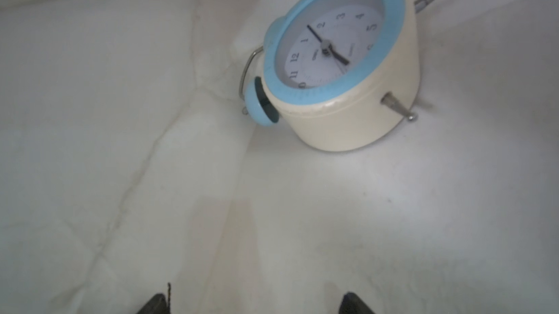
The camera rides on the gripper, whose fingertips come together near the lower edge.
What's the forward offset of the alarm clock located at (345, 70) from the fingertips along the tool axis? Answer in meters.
0.070 meters.
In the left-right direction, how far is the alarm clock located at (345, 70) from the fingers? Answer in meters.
0.047 meters to the right.
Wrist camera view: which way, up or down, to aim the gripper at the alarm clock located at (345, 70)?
Up.
